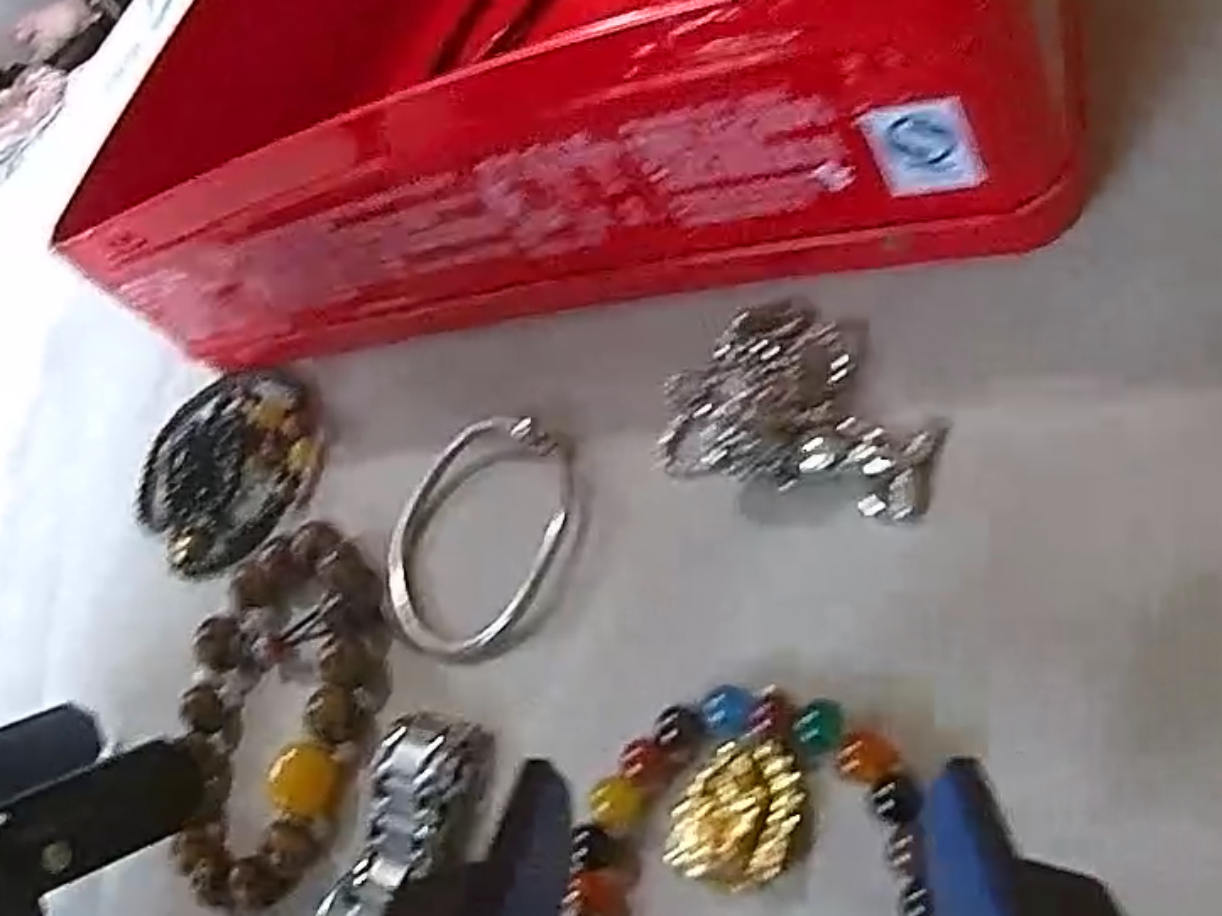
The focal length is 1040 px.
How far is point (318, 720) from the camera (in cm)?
19.1
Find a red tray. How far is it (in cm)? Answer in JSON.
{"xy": [796, 4], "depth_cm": 13.6}
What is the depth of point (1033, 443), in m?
0.163
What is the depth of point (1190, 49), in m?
0.182
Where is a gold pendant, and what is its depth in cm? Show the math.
Pixel: (741, 813)
Edges: (716, 886), (761, 739)
Size in the image = √((761 − 716)² + (886 − 739)²) = 154 px
Physical size ≈ 2.4 cm
Distance = focal length × physical size / size in the image = 1040 × 2.4 / 154 = 16.2 cm
